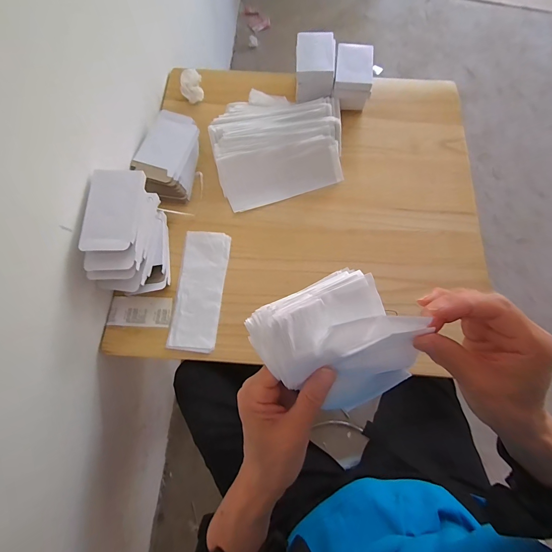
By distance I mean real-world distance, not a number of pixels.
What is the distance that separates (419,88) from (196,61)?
73.0cm

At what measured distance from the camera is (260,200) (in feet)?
2.266

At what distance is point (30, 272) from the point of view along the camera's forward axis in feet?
1.431

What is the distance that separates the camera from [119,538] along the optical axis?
0.712 metres

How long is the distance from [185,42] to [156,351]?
0.966 meters

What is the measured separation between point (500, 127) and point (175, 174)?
1.326m

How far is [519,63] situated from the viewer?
4.412ft

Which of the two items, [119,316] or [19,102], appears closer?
[19,102]

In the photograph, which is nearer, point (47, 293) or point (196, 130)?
point (47, 293)

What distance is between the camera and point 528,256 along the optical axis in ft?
3.655

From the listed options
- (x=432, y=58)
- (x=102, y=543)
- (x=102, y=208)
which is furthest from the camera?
(x=432, y=58)

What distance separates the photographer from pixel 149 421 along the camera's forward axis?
0.809m

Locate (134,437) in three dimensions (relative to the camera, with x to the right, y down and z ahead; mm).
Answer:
(-337, 383, 737)

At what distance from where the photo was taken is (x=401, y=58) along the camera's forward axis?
54.57 inches

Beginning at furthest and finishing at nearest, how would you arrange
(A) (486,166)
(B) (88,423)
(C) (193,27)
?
(A) (486,166) → (C) (193,27) → (B) (88,423)

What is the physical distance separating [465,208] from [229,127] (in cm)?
54.0

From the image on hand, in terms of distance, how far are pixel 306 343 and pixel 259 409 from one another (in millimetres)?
69

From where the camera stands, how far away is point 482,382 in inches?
8.74

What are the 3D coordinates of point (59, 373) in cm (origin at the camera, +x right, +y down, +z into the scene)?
(-34.0, 15.3, 48.8)

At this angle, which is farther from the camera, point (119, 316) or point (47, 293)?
point (119, 316)

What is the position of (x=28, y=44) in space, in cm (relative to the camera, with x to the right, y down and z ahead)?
(-33.4, -31.4, 42.0)

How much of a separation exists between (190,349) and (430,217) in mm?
563

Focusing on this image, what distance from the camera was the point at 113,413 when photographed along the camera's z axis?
25.30 inches
